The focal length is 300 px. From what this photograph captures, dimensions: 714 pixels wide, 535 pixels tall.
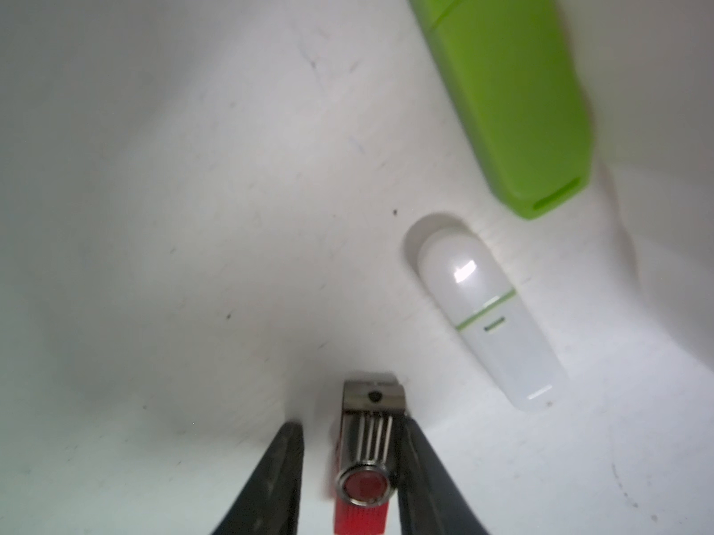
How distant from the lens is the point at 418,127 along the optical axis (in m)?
0.062

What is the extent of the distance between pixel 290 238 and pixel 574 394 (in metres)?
0.091

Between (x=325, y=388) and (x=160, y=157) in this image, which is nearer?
(x=160, y=157)

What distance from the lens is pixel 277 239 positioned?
71 mm

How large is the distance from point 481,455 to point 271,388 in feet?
0.230

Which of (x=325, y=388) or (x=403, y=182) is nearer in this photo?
(x=403, y=182)

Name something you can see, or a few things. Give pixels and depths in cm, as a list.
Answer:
- green drive (516,102): 5.5 cm
- red usb flash drive (367,462): 7.9 cm
- white drive (484,319): 7.1 cm

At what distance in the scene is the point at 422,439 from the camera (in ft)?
0.274

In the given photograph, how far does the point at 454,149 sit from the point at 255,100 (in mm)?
42

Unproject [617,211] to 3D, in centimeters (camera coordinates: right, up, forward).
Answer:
(5.9, 1.2, 6.8)

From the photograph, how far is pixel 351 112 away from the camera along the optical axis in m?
0.061

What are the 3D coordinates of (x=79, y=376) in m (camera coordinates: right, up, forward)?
(-0.078, -0.029, 0.084)

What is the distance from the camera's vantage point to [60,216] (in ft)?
0.220

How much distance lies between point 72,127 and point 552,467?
15.7 centimetres

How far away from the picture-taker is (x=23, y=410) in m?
0.088

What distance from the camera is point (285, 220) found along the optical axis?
0.069m

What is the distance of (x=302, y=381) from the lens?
0.284 feet

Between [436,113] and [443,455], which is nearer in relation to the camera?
[436,113]
